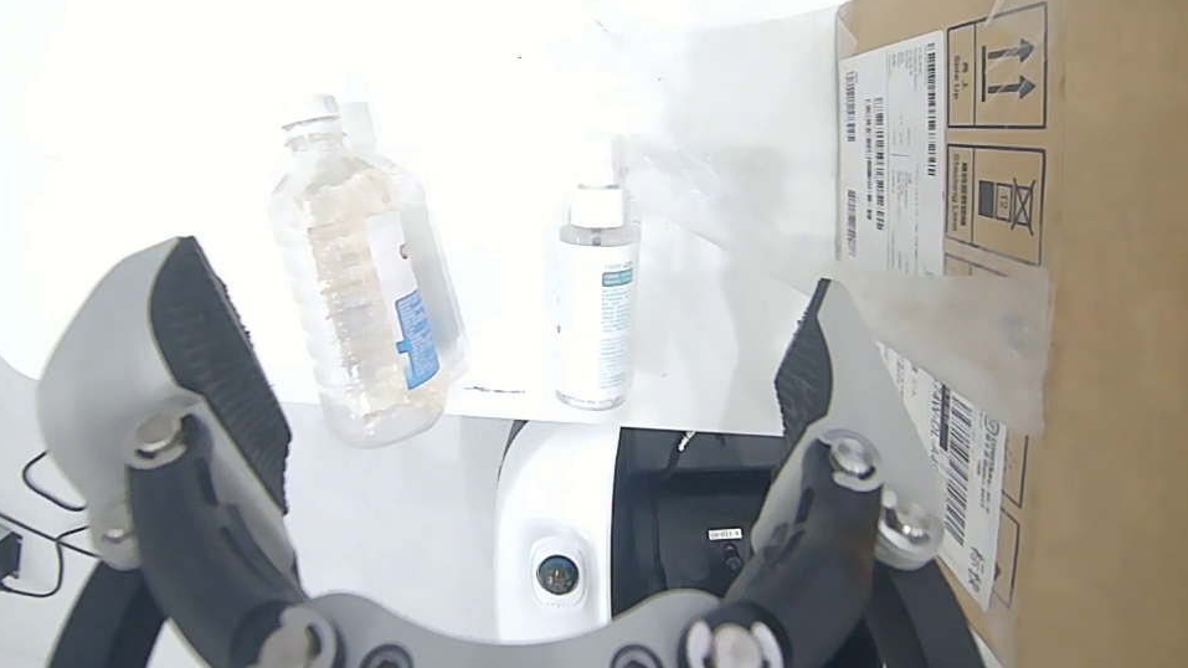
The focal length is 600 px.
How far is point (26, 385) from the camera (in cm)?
118.3
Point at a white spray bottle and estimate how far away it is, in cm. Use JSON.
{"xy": [596, 304], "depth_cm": 29.9}
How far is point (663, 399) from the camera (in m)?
0.345
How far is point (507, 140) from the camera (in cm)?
32.5
